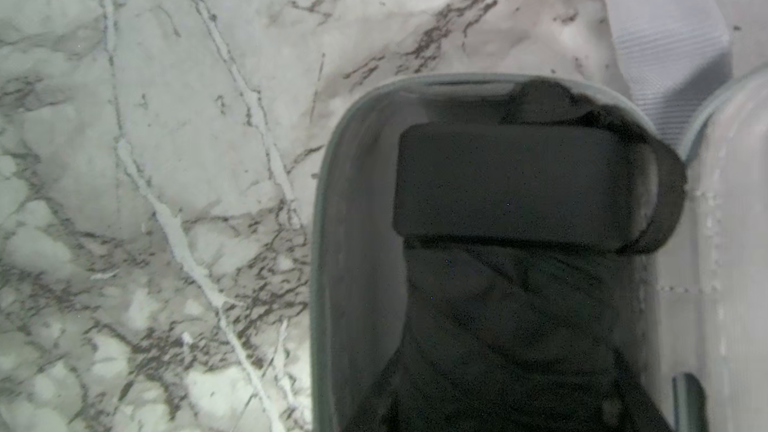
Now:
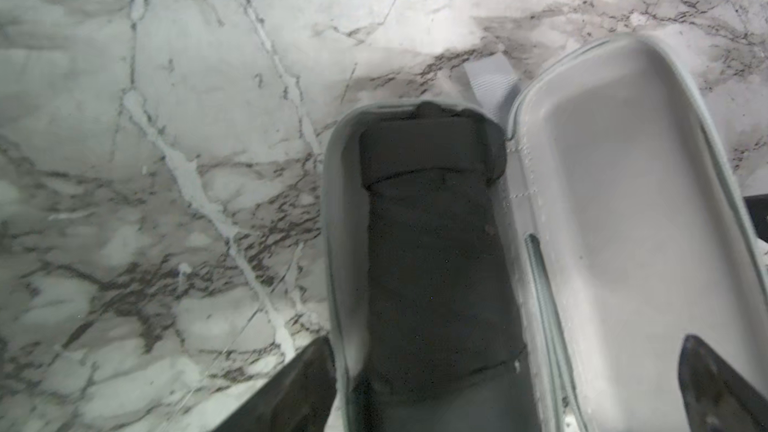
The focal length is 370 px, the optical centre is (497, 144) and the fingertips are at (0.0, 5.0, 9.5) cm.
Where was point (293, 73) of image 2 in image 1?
[254, 86]
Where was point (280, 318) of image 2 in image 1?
[274, 408]
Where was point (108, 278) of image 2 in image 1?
[135, 340]
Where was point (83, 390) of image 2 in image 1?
out of view
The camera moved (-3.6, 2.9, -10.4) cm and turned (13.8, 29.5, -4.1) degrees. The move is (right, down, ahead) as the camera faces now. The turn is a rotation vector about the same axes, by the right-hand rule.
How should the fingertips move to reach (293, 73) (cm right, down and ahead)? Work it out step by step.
Match in image 1: (254, 86)
Lens distortion: small
Corrected for the turn = (254, 86) rotated by (-13.8, -29.5, 4.1) degrees = (-198, 127)
Disparity in x = -198 - 293 = -491 px
Pixels from centre = -198 - 497 = -695 px
Depth = (focal length · move right - pixels from centre · move ahead) / disparity = (370 · (-3.6) - (-695) · (-10.4)) / (-491) = (-1332 - 7228) / (-491) = -8560 / (-491) = 17.4 cm
Right of the camera = (x - centre x) · depth / focal length = (293 - 497) · 17.4 / 370 = -9.6 cm
Down from the camera = (y - centre y) · depth / focal length = (73 - 144) · 17.4 / 370 = -3.3 cm
From the fingertips = (right, down, depth) - fingertips = (-9.6, -3.3, 17.4) - (0.0, 5.0, 9.5) = (-9.6, -8.3, 7.9) cm
Would closing now pinch that exact spot? no
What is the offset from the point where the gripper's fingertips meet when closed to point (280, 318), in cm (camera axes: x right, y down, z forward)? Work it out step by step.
Match in image 1: (274, 408)
Lens distortion: small
Corrected for the turn = (274, 408) rotated by (-13.8, -29.5, 4.1) degrees = (-503, 949)
Disparity in x = -503 - 280 = -783 px
Pixels from centre = -503 - 497 = -1000 px
Depth = (focal length · move right - pixels from centre · move ahead) / disparity = (370 · (-3.6) - (-1000) · (-10.4)) / (-783) = (-1332 - 10400) / (-783) = -11732 / (-783) = 15.0 cm
Right of the camera ≈ -8.9 cm
Down from the camera ≈ 6.5 cm
From the fingertips = (right, down, depth) - fingertips = (-8.9, 6.5, 15.0) - (0.0, 5.0, 9.5) = (-8.9, 1.5, 5.5) cm
Would closing now pinch that exact spot? no
